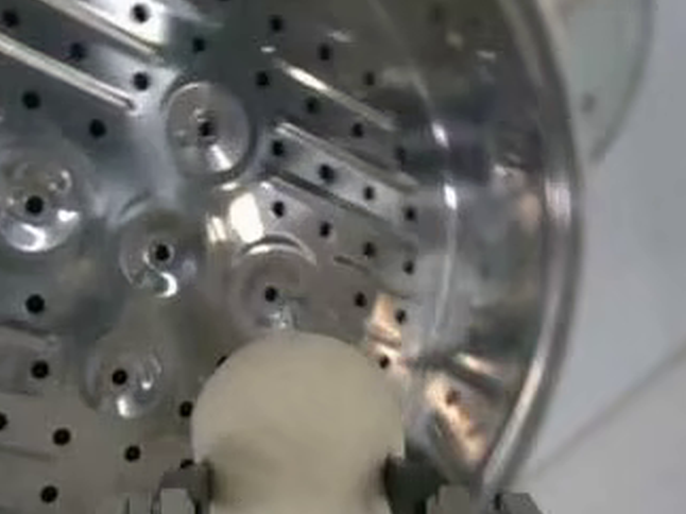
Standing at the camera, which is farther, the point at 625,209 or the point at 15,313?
the point at 625,209

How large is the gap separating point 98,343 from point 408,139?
0.536ft

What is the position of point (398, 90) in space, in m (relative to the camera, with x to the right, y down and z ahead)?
(0.023, -0.073, 0.321)

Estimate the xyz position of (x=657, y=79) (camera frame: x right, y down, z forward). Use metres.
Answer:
(0.264, -0.148, 0.635)

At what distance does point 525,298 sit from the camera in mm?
300

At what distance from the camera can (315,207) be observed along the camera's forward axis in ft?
1.003

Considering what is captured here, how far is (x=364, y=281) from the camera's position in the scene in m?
0.319

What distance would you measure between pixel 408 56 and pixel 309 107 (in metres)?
0.049

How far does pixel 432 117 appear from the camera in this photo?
12.71 inches

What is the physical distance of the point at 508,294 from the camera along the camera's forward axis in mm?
307

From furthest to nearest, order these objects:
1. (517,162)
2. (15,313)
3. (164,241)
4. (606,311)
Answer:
(606,311)
(517,162)
(164,241)
(15,313)

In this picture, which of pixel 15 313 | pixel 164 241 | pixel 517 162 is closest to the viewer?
pixel 15 313

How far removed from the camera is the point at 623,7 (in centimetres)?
60.7

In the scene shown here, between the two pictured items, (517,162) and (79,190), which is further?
(517,162)

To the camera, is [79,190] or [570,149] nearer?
[79,190]

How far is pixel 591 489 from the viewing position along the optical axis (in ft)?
1.849

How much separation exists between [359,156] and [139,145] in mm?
100

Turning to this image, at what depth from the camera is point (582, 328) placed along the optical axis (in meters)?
0.612

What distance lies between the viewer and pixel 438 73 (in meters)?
0.309

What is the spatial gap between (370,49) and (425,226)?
8.2cm

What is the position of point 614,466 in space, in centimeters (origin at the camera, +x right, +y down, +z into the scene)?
(22.0, 17.1, 58.0)

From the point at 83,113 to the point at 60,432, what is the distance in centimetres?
12.3

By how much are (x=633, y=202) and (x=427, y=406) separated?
393 mm
